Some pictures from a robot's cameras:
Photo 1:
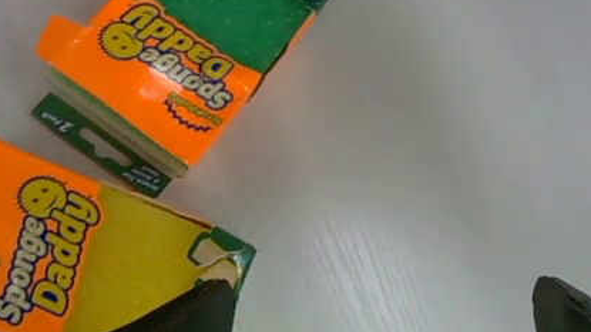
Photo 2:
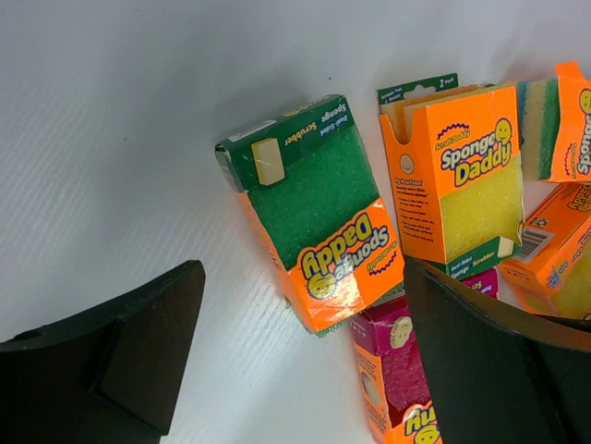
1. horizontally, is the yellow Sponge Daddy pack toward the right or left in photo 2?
right
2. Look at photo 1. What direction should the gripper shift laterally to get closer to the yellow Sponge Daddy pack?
left
